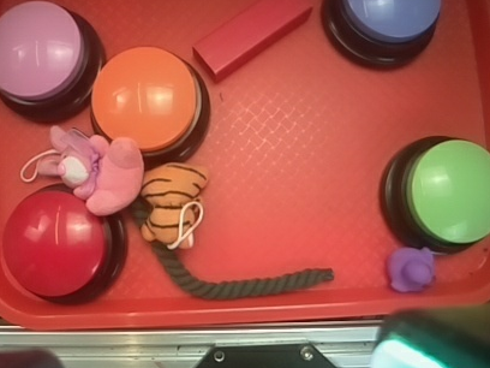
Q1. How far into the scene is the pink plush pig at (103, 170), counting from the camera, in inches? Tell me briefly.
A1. The pink plush pig at (103, 170) has a depth from the camera of 10.3 in.

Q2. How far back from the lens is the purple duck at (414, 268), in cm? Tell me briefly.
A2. Looking through the camera, the purple duck at (414, 268) is about 28.5 cm away.

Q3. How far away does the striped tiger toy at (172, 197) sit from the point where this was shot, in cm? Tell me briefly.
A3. The striped tiger toy at (172, 197) sits 27.1 cm from the camera.

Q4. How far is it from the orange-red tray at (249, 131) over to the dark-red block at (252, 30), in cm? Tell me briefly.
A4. Between the orange-red tray at (249, 131) and the dark-red block at (252, 30), the distance is 7.7 cm.

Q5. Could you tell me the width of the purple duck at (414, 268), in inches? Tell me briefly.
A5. In reality, the purple duck at (414, 268) is 1.3 in wide.

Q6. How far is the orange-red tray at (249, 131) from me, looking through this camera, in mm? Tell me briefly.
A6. Seen from the camera, the orange-red tray at (249, 131) lies at a depth of 306 mm.

